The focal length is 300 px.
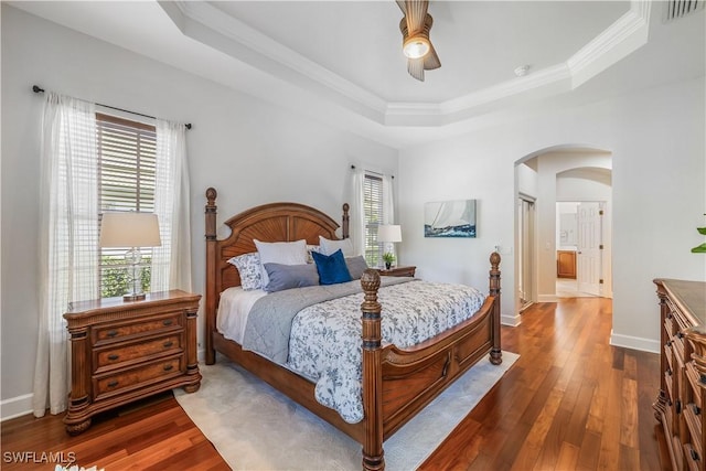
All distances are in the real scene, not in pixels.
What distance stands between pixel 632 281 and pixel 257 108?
4.86 m

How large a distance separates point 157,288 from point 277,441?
177 centimetres

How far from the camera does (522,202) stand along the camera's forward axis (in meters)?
5.76

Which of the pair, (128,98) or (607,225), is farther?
(607,225)

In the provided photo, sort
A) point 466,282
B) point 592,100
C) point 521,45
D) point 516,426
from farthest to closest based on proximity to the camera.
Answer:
1. point 466,282
2. point 592,100
3. point 521,45
4. point 516,426

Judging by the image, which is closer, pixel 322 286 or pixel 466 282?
pixel 322 286

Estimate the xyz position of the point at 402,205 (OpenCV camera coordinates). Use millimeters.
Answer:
(930, -564, 5738)

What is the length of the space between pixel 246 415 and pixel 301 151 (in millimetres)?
3113

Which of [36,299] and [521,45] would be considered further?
[521,45]

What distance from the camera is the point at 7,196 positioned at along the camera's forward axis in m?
2.14

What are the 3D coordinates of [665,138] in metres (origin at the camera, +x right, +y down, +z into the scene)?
(3.44, -1.07, 3.33)

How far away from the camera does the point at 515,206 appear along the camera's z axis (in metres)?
4.47

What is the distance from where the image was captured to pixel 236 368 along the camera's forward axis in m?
2.98

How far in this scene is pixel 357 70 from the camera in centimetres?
351

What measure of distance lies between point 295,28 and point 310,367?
288 cm

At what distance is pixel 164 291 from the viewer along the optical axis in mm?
2705

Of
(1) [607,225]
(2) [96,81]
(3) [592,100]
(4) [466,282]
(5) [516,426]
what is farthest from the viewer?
(1) [607,225]

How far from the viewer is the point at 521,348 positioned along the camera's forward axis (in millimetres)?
3533

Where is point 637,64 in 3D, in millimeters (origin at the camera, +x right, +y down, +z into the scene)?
(2750, -1655, 2934)

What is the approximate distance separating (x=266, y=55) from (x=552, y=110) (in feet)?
11.9

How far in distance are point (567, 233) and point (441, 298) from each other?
27.5 feet

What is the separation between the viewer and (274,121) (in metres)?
3.79

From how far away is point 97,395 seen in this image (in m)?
2.07
